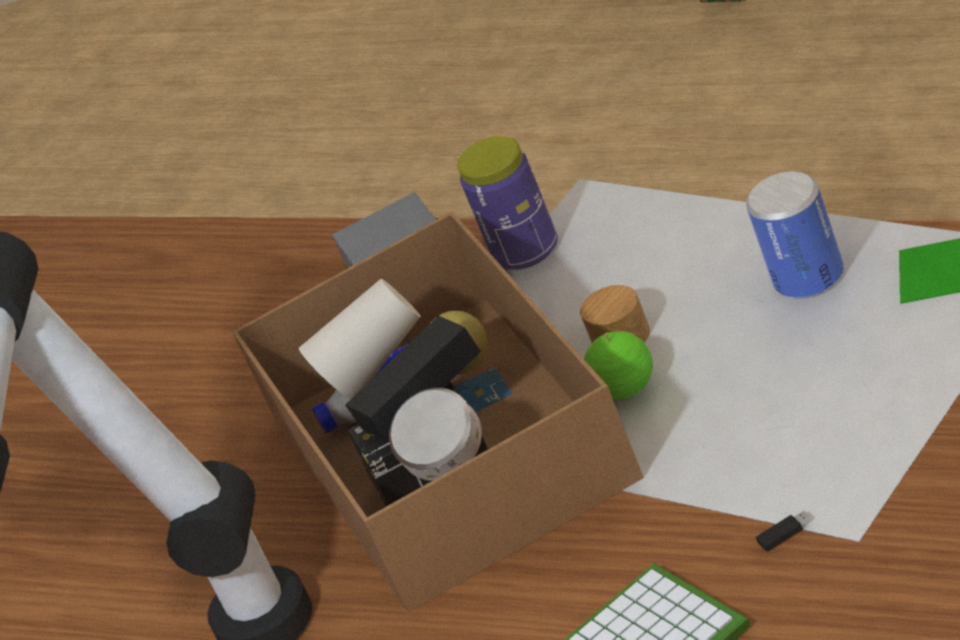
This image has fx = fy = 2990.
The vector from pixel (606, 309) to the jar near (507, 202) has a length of 0.19 meters.
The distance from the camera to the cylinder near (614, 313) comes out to 3.00 meters.
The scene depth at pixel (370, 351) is 2.98 meters.
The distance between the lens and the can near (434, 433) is 2.84 meters.
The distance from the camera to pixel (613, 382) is 2.93 meters.
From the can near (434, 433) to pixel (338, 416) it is 0.23 meters.
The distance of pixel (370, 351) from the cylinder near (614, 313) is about 0.25 meters.
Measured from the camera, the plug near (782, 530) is 2.73 meters away.
